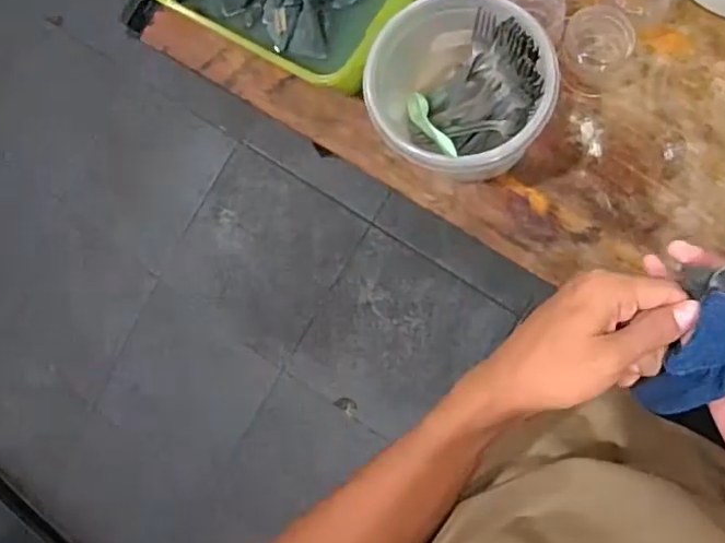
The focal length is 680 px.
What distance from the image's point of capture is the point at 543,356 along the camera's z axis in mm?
378

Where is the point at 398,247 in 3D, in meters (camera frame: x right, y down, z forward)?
(0.081, -0.053, 1.499)

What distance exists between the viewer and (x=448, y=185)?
0.760m

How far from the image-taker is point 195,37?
0.823 meters

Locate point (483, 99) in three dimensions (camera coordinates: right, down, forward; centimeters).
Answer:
(12.1, -17.7, 66.5)

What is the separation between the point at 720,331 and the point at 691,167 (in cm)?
38.0

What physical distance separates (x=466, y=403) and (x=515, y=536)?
0.094 meters

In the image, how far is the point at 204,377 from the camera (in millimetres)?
1558

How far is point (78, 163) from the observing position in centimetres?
167.3

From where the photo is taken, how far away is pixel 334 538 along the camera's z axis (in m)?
0.408

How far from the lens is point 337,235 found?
1.523 m

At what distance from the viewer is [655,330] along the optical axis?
0.369 meters

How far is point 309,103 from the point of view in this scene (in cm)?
79.1

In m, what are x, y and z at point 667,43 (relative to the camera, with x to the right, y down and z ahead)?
(0.346, -0.269, 0.693)
